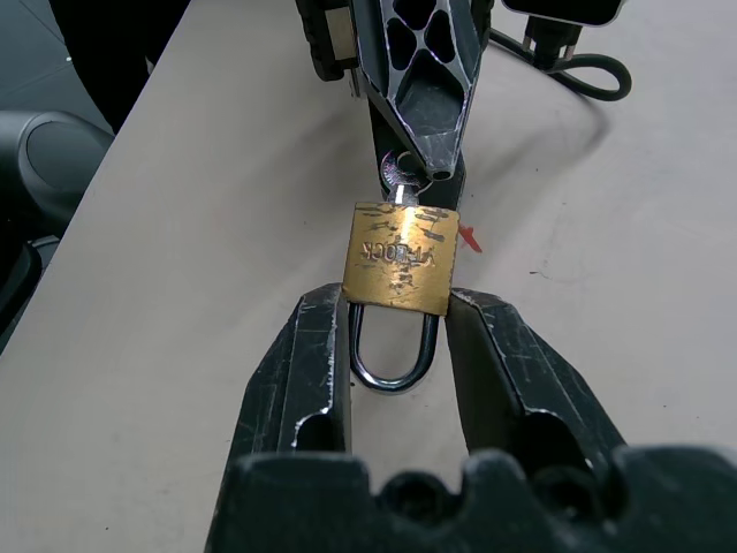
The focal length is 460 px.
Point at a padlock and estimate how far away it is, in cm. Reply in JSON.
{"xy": [401, 257], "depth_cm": 10.3}
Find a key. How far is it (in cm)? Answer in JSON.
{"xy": [403, 190], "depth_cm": 11.7}
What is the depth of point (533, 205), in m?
0.22
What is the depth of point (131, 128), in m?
0.22
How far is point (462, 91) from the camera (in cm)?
10.9
